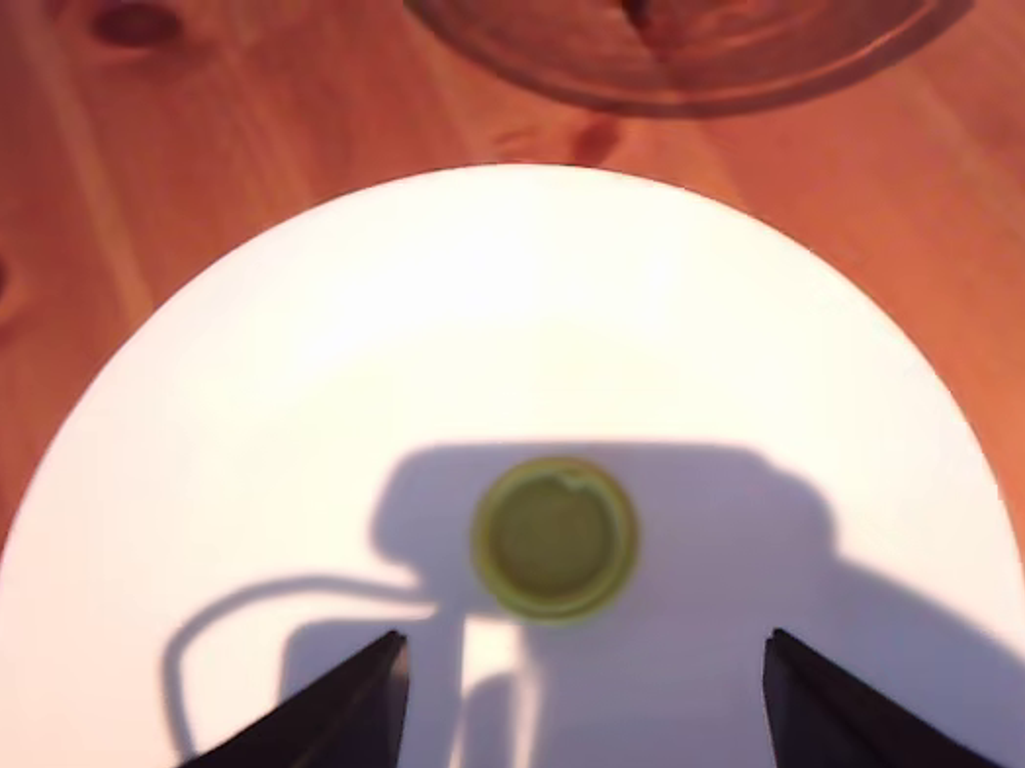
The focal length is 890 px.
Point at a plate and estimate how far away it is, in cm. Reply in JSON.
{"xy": [229, 391], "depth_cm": 19.6}
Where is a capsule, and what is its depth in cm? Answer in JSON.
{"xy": [554, 538], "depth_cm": 18.0}
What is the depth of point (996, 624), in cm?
16.6
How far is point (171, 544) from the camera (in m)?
0.189
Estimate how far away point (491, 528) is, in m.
0.180
